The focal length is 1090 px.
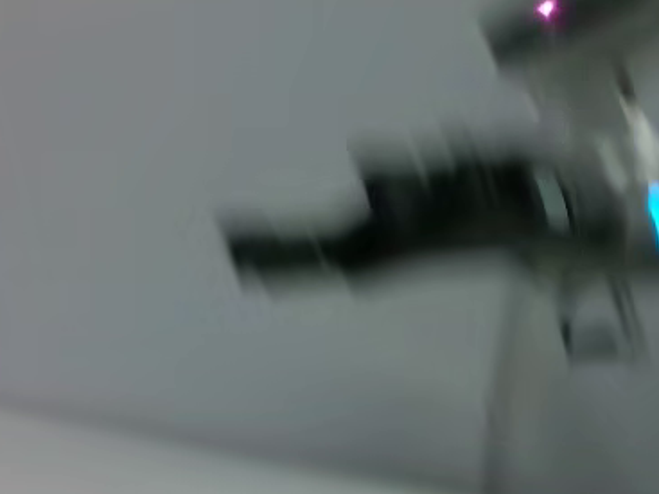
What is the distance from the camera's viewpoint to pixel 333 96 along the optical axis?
0.783 meters

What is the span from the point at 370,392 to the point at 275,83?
0.770ft

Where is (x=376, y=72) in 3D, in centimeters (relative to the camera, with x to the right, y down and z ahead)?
(3.3, -12.2, 77.9)

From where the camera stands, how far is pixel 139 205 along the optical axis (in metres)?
0.807

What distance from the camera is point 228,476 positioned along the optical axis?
0.763 m

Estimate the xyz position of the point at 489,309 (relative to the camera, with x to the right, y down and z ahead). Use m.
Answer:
(0.114, 0.045, 0.788)

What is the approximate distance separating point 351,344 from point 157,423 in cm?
16.1

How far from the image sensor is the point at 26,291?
0.825 metres

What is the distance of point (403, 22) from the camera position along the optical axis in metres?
0.774

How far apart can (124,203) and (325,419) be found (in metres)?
0.219

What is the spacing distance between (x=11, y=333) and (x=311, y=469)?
0.829ft

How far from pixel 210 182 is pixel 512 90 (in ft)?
0.731

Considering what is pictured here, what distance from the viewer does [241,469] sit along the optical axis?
2.568ft

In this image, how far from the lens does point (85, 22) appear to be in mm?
798

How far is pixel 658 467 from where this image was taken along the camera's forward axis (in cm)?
80.0

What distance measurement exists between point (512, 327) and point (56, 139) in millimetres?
363

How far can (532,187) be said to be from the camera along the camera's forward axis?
42.3 centimetres

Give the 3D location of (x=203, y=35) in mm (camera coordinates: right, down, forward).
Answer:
(-90, -152, 789)
